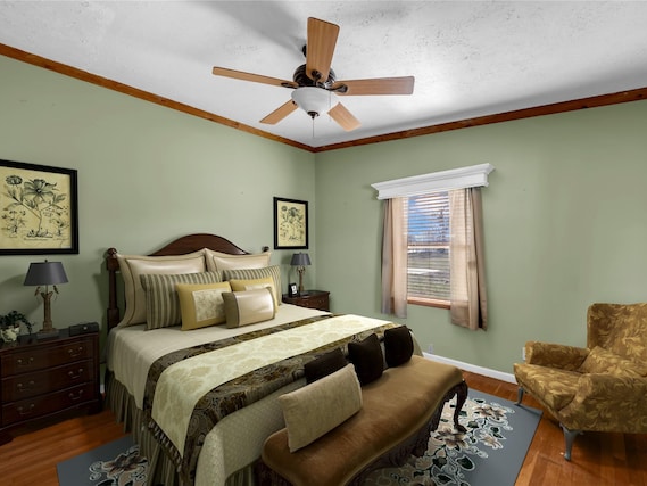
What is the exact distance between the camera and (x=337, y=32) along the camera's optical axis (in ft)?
5.46

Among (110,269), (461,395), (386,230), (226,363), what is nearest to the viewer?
(226,363)

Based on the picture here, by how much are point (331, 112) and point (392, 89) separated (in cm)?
56

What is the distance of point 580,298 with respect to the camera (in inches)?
119

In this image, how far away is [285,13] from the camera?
201cm

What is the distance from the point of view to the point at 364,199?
14.5 feet

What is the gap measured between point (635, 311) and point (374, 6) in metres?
2.93

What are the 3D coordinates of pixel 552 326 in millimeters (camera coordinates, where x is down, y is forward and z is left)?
(803, 3144, -2210)

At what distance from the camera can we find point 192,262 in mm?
3214

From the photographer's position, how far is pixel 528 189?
3257 millimetres

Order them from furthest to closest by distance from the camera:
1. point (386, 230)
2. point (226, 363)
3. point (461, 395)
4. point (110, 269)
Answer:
point (386, 230)
point (110, 269)
point (461, 395)
point (226, 363)

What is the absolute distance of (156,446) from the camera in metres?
1.87

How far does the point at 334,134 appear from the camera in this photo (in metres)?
4.35

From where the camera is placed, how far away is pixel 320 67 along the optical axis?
6.56 ft

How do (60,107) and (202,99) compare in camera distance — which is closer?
(60,107)

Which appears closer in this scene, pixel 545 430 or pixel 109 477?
pixel 109 477

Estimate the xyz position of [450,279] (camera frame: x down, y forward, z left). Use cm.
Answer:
(41, 369, -144)

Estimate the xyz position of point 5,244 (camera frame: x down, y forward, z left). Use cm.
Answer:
(1, 246, 239)

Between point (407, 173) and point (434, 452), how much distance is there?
9.66 feet

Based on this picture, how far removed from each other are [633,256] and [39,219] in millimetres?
4934

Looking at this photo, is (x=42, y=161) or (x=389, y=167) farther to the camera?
(x=389, y=167)

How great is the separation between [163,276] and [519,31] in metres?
3.22

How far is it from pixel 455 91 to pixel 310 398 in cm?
289
